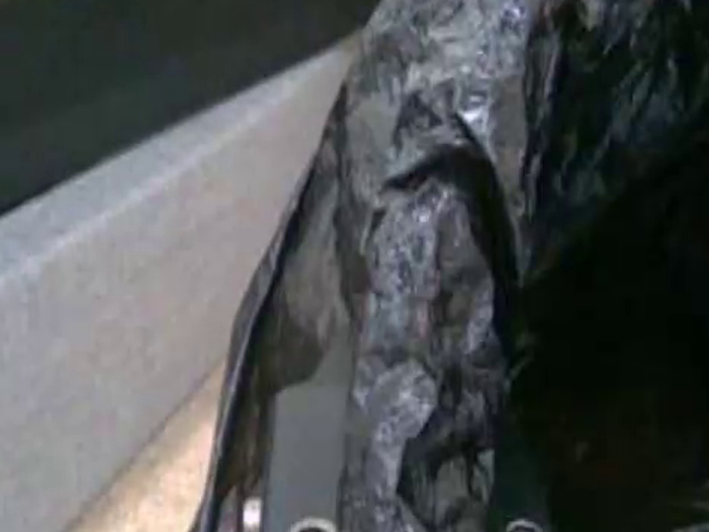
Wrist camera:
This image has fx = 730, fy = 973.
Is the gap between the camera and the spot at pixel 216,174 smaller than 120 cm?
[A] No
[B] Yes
[B]
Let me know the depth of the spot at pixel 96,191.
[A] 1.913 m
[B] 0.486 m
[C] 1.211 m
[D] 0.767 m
[B]
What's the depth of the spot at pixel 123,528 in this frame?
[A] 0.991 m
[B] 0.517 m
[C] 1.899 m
[B]
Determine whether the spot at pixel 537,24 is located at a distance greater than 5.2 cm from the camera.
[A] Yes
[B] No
[A]
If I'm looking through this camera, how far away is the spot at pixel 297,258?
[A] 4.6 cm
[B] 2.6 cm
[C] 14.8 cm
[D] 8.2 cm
[C]
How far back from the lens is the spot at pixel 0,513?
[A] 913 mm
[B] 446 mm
[B]
